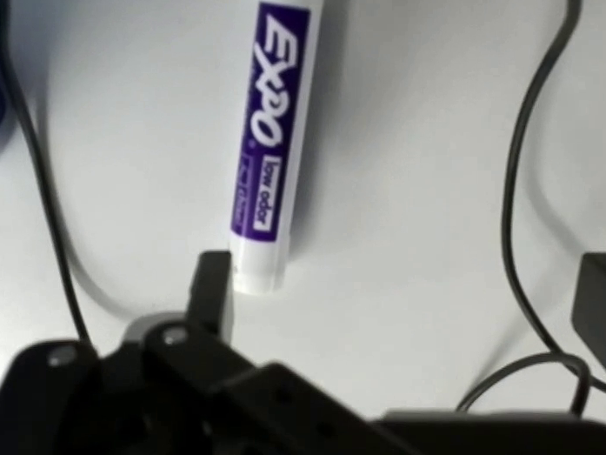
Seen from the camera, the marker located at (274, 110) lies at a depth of 17.2 cm.
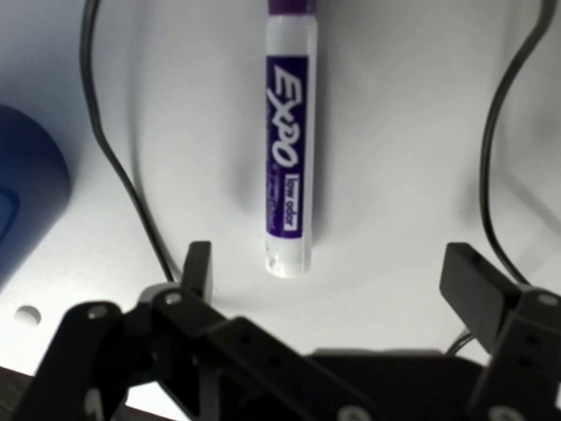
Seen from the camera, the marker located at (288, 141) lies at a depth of 15.1 cm.
